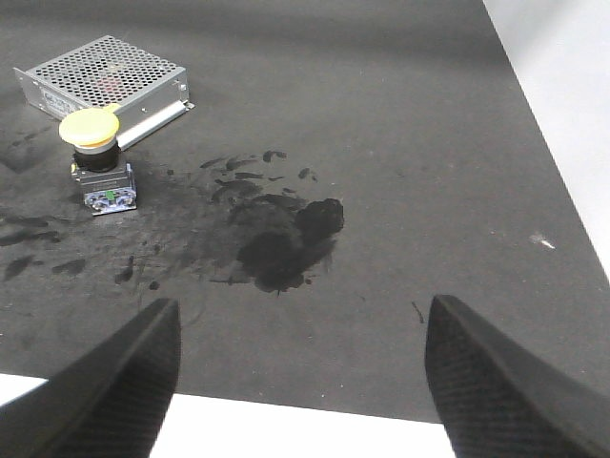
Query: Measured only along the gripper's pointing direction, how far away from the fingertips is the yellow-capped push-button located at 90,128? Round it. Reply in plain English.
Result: The axial distance from the jaws to the yellow-capped push-button located at 90,128 is 9 inches.
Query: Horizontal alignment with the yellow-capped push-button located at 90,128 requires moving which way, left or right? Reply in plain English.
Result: To bring the tool in line with the yellow-capped push-button located at 90,128, nudge it left.
